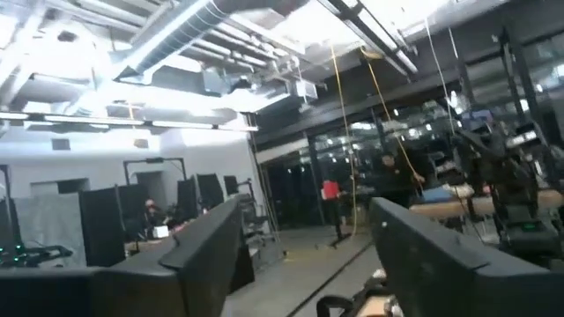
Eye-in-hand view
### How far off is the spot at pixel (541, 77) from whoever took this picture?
About 348.4 cm.

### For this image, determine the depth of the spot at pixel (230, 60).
About 397.8 cm.

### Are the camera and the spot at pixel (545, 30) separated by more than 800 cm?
No.

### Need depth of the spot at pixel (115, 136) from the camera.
About 470.1 cm.

